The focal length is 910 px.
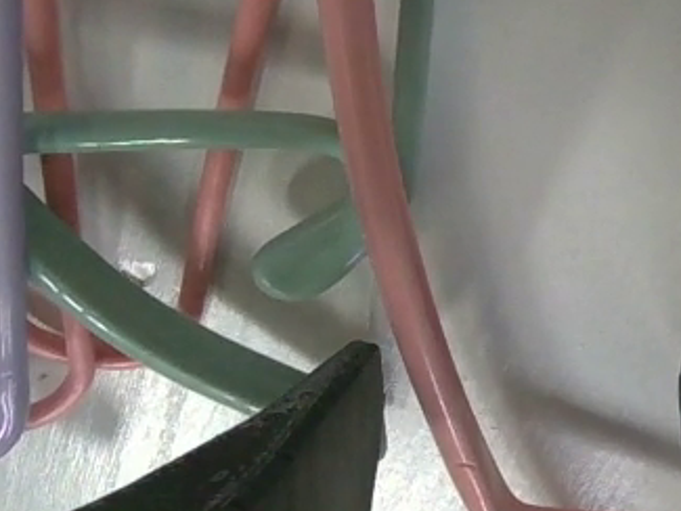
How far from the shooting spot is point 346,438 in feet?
0.404

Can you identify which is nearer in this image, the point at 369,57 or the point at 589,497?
the point at 369,57

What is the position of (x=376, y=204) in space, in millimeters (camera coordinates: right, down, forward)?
(5, -7, 126)

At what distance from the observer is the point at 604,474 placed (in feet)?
0.532

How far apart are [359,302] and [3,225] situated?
0.053m

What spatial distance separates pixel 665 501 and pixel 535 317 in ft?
0.163

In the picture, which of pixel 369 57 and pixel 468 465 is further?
pixel 468 465

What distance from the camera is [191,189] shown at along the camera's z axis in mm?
145

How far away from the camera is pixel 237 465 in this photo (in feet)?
0.316

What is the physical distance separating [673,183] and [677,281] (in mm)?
18

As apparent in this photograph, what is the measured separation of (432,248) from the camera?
14.4 centimetres

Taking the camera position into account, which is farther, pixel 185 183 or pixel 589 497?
pixel 589 497

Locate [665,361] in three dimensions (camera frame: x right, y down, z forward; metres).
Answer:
(0.055, 0.018, 0.148)

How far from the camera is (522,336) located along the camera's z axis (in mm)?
149

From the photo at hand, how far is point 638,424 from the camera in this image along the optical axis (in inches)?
6.10

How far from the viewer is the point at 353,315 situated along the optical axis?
0.152m

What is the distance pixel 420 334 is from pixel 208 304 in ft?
0.125

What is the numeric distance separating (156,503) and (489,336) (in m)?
0.075

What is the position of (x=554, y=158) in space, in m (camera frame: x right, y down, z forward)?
(0.032, -0.015, 0.132)

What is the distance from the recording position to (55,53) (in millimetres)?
134

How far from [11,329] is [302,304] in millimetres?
42

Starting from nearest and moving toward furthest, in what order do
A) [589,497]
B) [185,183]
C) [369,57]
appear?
1. [369,57]
2. [185,183]
3. [589,497]

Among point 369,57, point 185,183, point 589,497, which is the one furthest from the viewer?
point 589,497
